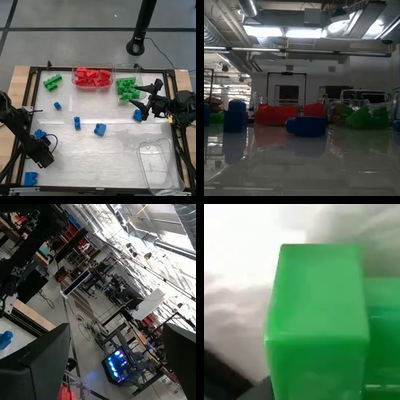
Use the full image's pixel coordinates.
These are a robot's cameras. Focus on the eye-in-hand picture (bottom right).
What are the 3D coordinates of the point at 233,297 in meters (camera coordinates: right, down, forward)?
(-0.023, -0.001, 0.108)

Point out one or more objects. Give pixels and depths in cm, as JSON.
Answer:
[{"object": "green block", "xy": [352, 379], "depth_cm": 6.3}]

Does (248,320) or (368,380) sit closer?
(368,380)

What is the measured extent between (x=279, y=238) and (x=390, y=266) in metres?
0.03

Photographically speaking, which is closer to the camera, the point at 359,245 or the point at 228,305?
the point at 359,245

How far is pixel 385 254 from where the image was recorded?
8.9cm

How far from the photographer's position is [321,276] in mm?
71

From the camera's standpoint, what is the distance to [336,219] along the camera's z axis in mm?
86

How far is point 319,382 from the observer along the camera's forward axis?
0.06 m

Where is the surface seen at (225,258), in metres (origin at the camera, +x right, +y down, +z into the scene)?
(-0.023, -0.013, 0.100)

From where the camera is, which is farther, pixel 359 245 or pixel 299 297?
pixel 359 245

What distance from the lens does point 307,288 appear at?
6.8 centimetres

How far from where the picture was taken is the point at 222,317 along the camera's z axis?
0.12 metres

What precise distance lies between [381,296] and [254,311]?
5.0 centimetres

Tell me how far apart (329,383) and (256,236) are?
49 mm

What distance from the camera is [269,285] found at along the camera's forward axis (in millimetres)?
102

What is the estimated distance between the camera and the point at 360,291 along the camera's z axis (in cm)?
6.6
